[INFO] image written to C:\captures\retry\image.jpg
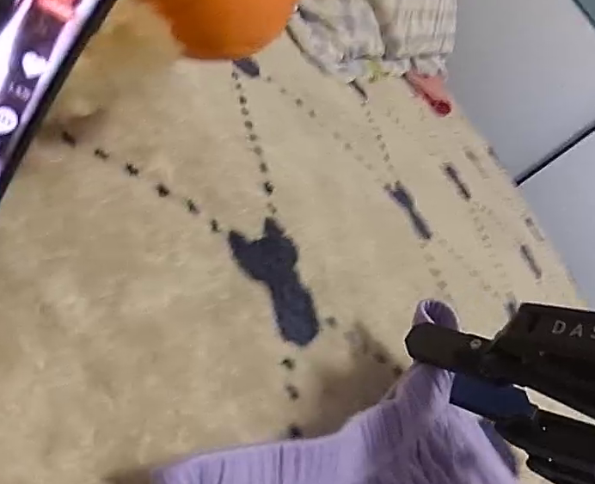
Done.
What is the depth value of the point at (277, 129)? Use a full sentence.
The point at (277, 129) appears at a camera distance of 40.6 centimeters.

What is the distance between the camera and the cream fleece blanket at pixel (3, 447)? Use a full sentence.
The distance from the camera to the cream fleece blanket at pixel (3, 447) is 13.2 centimeters.

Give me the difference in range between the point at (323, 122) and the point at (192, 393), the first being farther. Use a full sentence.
Along the optical axis, the point at (323, 122) is offset behind the point at (192, 393) by 30.8 centimeters.

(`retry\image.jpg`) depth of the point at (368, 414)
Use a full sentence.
Along the camera's viewing axis, the point at (368, 414) is 23.6 centimeters out.

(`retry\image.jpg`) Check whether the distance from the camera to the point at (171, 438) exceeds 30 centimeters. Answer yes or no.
No.

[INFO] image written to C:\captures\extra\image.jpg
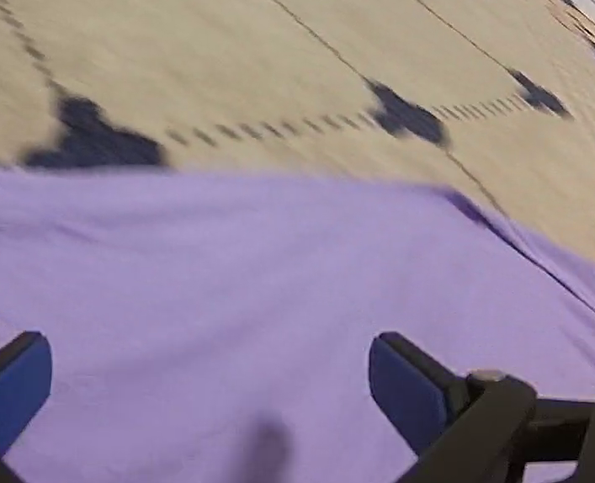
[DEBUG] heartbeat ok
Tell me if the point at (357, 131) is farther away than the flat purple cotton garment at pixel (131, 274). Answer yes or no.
Yes.

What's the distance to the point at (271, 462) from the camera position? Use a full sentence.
From the viewpoint of this photo, the point at (271, 462) is 18.9 centimeters away.

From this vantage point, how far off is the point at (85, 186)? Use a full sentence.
The point at (85, 186) is at a depth of 23.3 centimeters.

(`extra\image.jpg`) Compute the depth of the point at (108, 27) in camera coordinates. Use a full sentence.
The point at (108, 27) lies at roughly 32.5 centimeters from the camera.

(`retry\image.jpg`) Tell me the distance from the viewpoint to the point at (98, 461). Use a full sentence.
The point at (98, 461) lies at roughly 15.1 centimeters from the camera.

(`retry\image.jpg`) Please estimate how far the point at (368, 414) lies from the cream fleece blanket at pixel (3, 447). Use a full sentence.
The point at (368, 414) and the cream fleece blanket at pixel (3, 447) sit about 14.2 centimeters from each other.

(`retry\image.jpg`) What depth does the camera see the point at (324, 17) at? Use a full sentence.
By my estimate, the point at (324, 17) is 67.8 centimeters from the camera.

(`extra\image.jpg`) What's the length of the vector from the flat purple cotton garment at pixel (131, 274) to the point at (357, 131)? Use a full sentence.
The estimated distance from the point at (357, 131) to the flat purple cotton garment at pixel (131, 274) is 18.1 centimeters.

